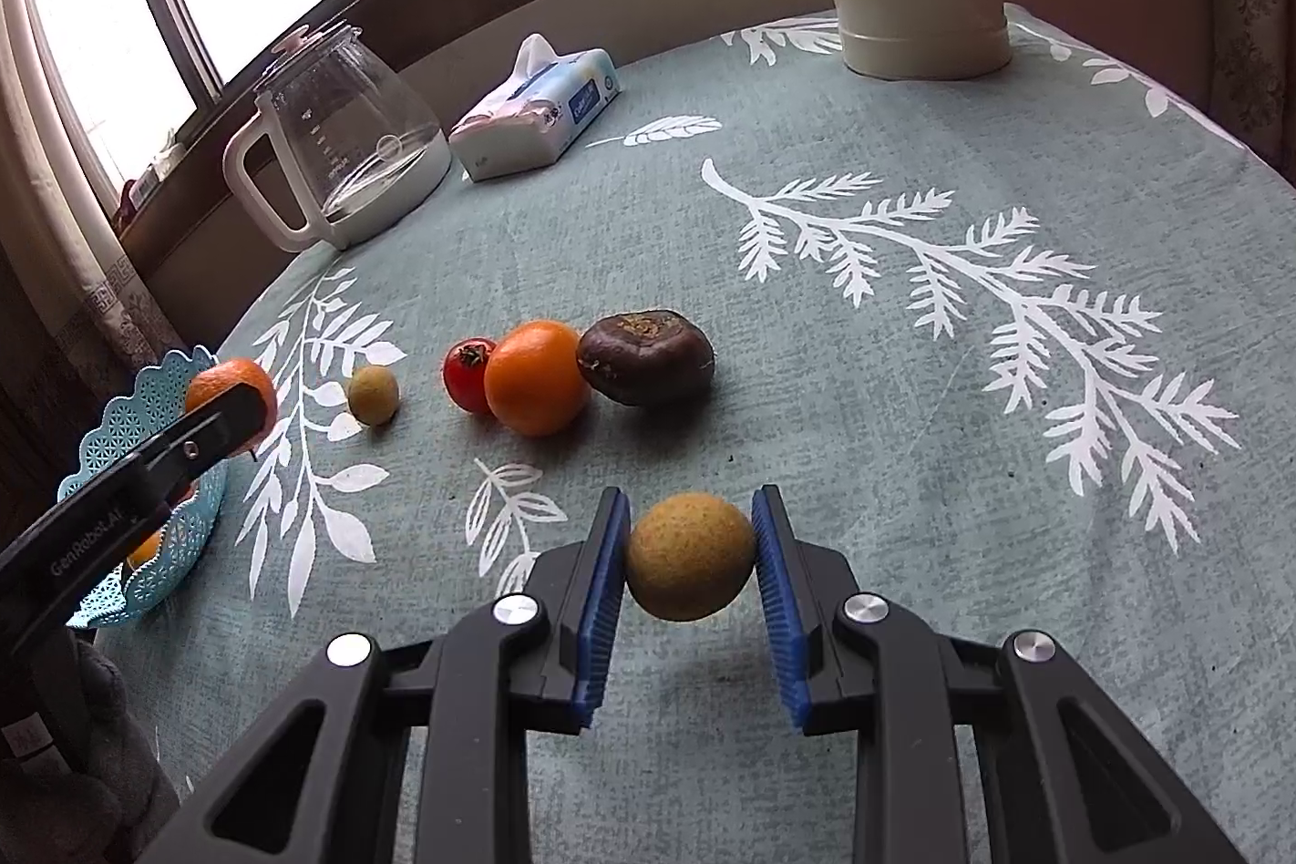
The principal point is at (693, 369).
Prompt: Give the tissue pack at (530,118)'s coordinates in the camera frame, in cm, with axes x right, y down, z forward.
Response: (-11.3, -17.1, 36.0)

